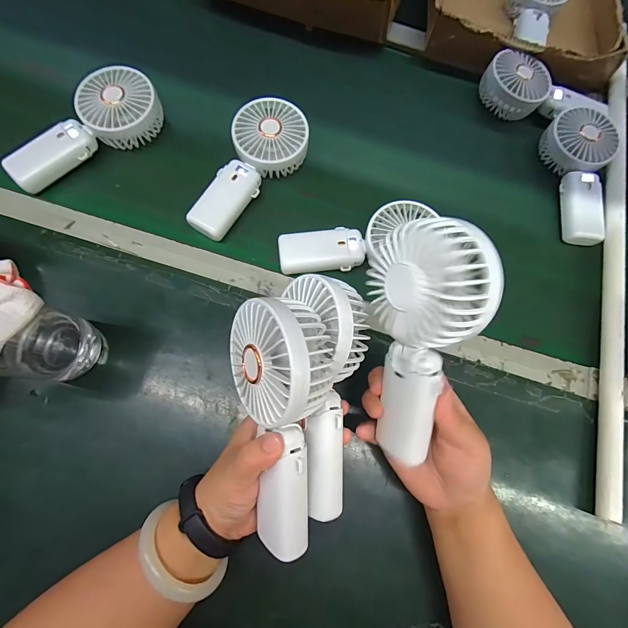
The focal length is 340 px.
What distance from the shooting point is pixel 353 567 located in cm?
31.6

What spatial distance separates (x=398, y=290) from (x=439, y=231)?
4.6cm

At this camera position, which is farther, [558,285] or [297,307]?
[558,285]

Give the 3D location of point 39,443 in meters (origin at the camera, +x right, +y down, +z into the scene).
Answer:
(-0.255, 0.121, 0.318)

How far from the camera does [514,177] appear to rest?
464 mm

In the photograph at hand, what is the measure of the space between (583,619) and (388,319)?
34.7 centimetres

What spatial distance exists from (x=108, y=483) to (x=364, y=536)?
24.3cm

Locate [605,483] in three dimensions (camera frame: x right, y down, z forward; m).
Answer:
(0.287, 0.167, 0.336)

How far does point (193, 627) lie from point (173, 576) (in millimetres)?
74

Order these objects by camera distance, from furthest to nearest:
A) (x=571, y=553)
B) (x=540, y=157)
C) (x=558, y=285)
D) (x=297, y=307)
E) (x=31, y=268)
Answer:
(x=540, y=157)
(x=558, y=285)
(x=31, y=268)
(x=571, y=553)
(x=297, y=307)

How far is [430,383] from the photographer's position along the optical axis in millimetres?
243

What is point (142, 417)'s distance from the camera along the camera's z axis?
1.104ft

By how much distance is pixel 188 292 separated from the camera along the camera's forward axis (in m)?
0.362

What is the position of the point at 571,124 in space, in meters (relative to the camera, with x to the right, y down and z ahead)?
(0.328, -0.242, 0.436)

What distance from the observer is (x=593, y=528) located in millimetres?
336

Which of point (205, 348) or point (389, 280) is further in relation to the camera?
point (205, 348)

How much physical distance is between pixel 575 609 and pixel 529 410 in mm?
179

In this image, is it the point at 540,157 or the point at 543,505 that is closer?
the point at 543,505

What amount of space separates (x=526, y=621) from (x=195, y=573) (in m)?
0.250

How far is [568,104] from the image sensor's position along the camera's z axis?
46.2cm

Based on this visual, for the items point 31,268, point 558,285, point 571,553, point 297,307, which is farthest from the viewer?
point 558,285

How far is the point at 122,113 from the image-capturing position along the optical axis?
0.389 m

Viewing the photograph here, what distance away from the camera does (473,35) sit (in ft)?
1.505
